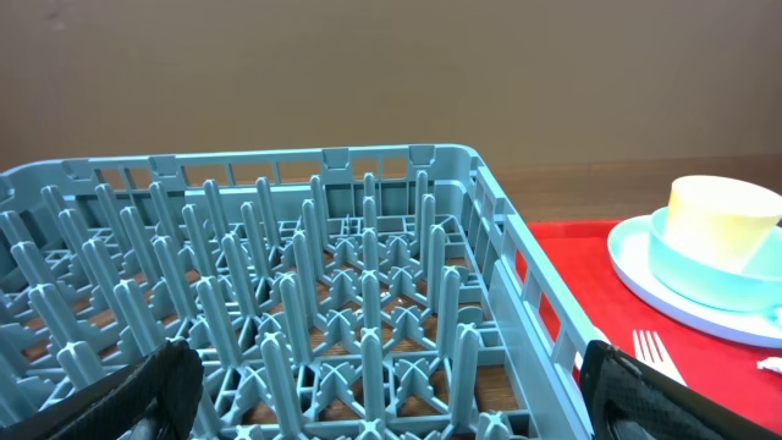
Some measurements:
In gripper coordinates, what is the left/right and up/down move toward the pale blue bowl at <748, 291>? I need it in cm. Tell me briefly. The gripper should go 28.5 centimetres right and 11.6 centimetres down.
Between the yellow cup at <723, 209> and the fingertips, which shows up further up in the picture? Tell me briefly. In the picture, the yellow cup at <723, 209> appears further up.
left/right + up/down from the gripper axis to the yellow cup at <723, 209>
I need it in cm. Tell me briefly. The gripper should go 26.4 centimetres right and 5.6 centimetres down.
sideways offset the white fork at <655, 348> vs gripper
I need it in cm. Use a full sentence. The left/right gap between the gripper fingers and the white fork at <655, 348> measures 20.5 centimetres right.
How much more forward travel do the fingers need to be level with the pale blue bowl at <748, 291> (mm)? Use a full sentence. In the pointing direction, the distance still to close between the jaws and the pale blue bowl at <748, 291> is 186 millimetres.
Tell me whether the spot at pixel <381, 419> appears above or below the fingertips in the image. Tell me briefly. In the image, the spot at pixel <381, 419> is below the fingertips.
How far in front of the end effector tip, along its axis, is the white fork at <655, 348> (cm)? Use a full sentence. For the fingertips to be even with the white fork at <655, 348>, the arm must advance 16.0 centimetres.
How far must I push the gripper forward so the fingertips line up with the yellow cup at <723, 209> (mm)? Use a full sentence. The approach-axis offset between the TCP and the yellow cup at <723, 209> is 213 millimetres.
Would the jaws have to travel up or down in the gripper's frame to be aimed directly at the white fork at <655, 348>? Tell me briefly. Go down.
